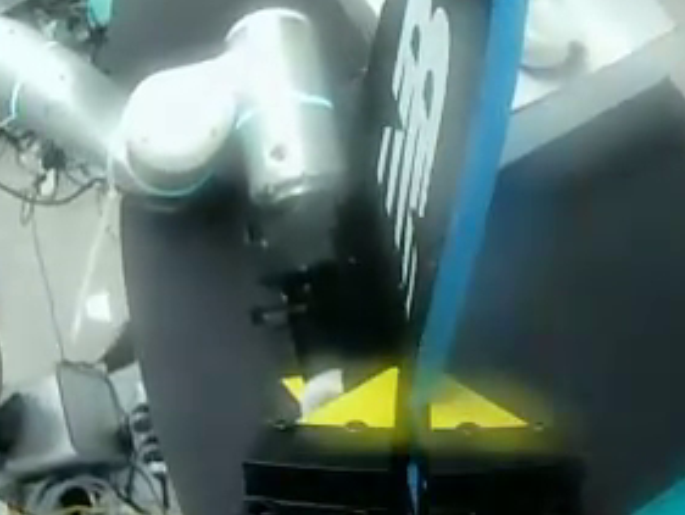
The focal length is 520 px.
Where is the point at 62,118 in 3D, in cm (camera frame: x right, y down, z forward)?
(-30.7, -13.5, 48.2)

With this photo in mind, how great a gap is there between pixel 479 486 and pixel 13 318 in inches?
77.47

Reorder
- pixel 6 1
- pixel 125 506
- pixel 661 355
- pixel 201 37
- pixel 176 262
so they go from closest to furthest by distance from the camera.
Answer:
pixel 661 355, pixel 176 262, pixel 201 37, pixel 125 506, pixel 6 1

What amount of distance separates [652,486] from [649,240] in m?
0.247

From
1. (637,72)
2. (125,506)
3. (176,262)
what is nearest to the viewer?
(637,72)

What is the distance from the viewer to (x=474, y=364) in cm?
46.0

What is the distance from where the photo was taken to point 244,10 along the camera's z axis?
0.699m

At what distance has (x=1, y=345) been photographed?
1578 mm

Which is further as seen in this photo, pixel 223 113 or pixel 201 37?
pixel 201 37

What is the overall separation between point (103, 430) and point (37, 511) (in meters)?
0.292

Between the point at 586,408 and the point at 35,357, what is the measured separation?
1.692m

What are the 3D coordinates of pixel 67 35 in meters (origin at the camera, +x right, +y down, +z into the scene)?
(-1.125, -0.812, 1.691)

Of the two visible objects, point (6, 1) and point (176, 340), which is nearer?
point (176, 340)

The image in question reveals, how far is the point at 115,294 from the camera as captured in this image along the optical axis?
1503 mm

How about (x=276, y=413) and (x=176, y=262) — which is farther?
(x=176, y=262)

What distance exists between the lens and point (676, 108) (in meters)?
0.484

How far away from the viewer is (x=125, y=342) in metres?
1.396

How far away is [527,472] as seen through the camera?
0.073 m

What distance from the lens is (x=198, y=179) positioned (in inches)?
20.25

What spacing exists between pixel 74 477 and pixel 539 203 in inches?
48.52

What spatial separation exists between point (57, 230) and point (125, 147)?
1.437 meters

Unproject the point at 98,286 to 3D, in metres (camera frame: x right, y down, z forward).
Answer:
(-0.786, 0.114, 1.530)

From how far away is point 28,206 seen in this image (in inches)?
68.84
